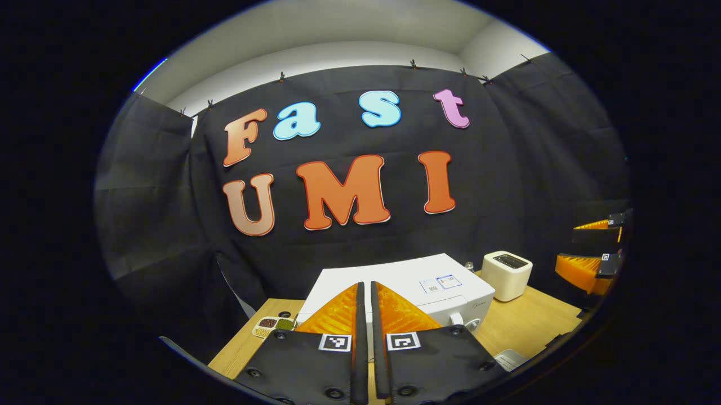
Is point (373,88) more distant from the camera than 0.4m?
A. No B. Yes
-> B.
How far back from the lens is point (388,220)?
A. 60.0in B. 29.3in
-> B.
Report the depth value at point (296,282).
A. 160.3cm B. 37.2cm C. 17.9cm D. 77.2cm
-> D.
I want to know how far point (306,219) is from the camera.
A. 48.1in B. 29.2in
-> B.
